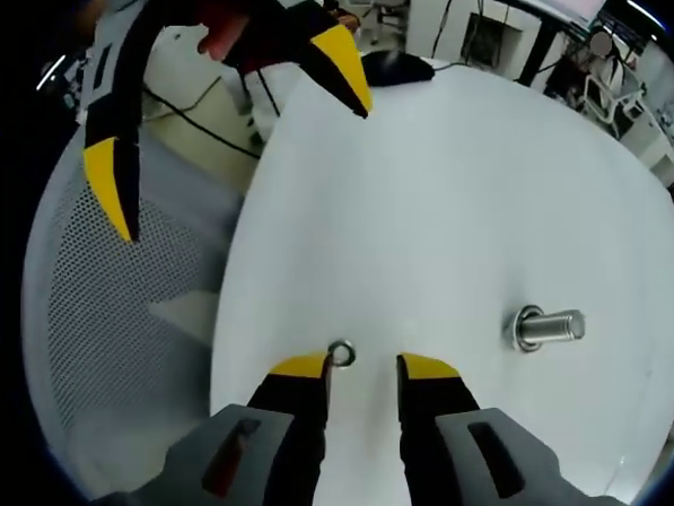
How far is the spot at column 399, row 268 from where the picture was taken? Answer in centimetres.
It's 16.3cm away.

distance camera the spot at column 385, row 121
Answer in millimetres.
About 210mm from the camera.

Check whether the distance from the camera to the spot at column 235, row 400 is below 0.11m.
no

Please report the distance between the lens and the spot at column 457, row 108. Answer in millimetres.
It's 210mm away.

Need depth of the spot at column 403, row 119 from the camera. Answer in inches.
I'd say 8.2in.

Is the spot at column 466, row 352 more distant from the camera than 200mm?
no

